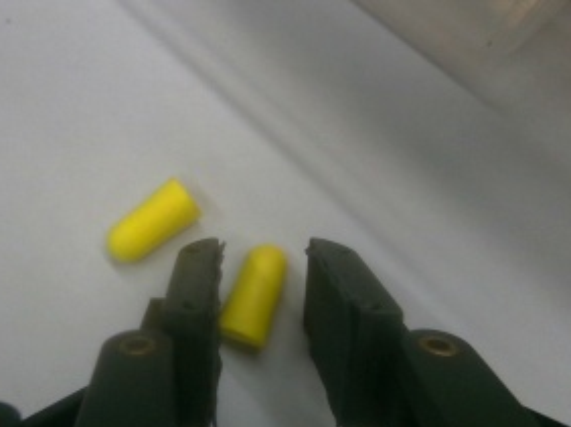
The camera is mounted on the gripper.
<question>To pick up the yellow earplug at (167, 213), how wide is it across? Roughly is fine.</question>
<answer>11 millimeters</answer>
